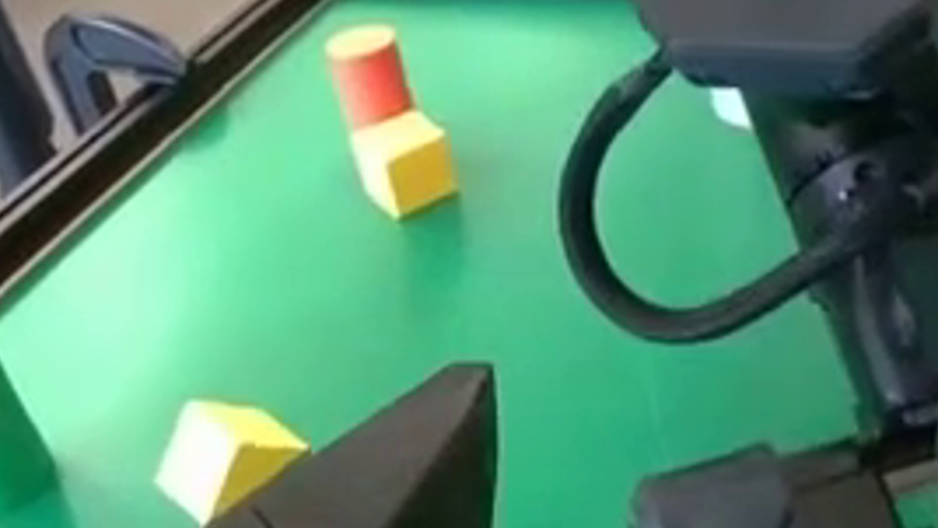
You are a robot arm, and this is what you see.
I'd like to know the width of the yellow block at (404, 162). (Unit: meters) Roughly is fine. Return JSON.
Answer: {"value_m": 0.04}
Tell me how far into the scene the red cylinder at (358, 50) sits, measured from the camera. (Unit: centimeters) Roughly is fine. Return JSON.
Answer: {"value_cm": 47}
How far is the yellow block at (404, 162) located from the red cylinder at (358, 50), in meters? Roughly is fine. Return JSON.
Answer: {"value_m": 0.05}
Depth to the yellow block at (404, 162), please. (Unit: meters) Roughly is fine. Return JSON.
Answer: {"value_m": 0.46}
